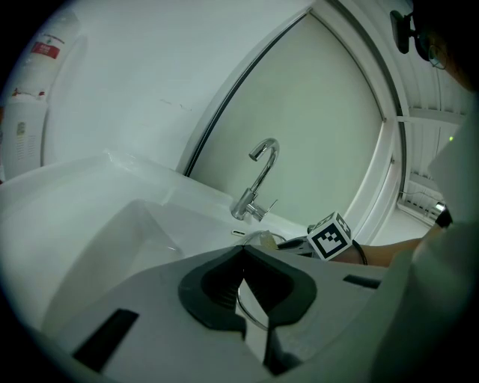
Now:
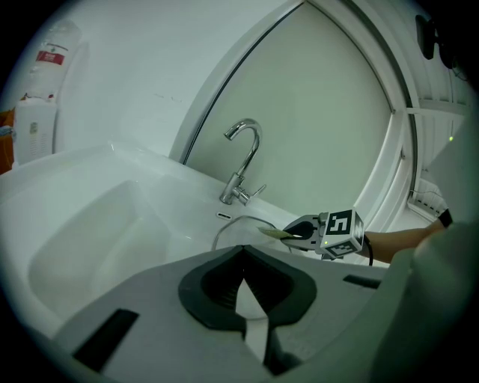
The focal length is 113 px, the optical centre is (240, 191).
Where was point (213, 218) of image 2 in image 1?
[228, 236]
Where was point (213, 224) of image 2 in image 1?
[228, 242]
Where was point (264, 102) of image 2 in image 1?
[270, 114]
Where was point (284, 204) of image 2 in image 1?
[287, 214]
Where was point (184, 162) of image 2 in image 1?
[188, 174]
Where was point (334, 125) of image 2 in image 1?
[332, 137]
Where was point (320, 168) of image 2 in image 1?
[319, 178]
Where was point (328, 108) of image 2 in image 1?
[327, 120]
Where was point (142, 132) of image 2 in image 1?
[145, 141]
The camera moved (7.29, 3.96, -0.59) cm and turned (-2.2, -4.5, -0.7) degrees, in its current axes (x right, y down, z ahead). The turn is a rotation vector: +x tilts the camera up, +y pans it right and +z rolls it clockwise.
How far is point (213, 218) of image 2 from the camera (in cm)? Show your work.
Same point in image 1: (228, 236)
Lens distortion: small
With the camera's turn undone = (228, 236) rotated by (2.2, 4.5, 0.7) degrees = (237, 231)
Disparity in x = 237 - 213 = 24 px
Pixels from centre = 237 - 240 = -3 px
Depth = (focal length * move right - pixels from centre * move ahead) / disparity = (113 * 7.29 - (-3) * (-0.59)) / 24 = (823.77 - 1.77) / 24 = 822 / 24 = 34.2 cm
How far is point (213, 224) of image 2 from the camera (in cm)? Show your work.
Same point in image 1: (228, 242)
Lens distortion: small
With the camera's turn undone = (228, 242) rotated by (2.2, 4.5, 0.7) degrees = (236, 237)
Disparity in x = 236 - 213 = 23 px
Pixels from centre = 236 - 240 = -4 px
Depth = (focal length * move right - pixels from centre * move ahead) / disparity = (113 * 7.29 - (-4) * (-0.59)) / 23 = (823.77 - 2.36) / 23 = 821.41 / 23 = 35.7 cm
